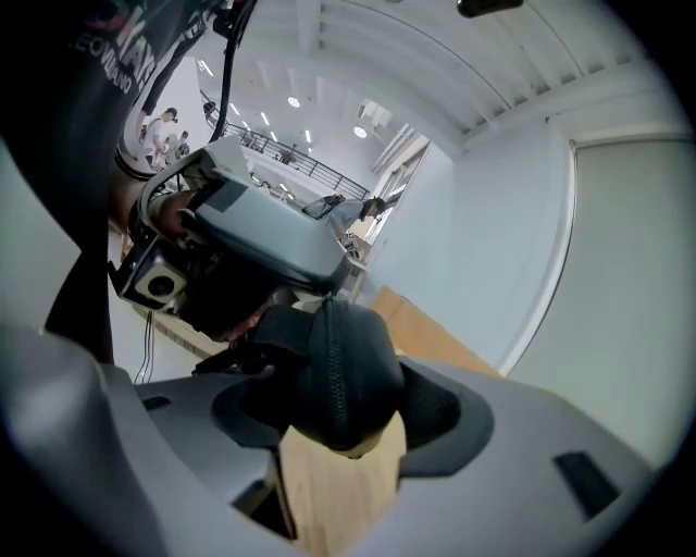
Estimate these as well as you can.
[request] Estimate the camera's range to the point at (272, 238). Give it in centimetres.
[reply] Looks like 6.2 cm.
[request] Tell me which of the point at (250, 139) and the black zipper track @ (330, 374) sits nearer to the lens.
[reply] The black zipper track @ (330, 374), I think.
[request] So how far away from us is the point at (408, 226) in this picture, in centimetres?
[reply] Roughly 187.0 cm from the viewpoint.
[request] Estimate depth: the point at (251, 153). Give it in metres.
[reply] 4.440 m or so.
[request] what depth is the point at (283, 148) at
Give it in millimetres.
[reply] Approximately 4878 mm.
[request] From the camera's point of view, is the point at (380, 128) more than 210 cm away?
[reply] yes
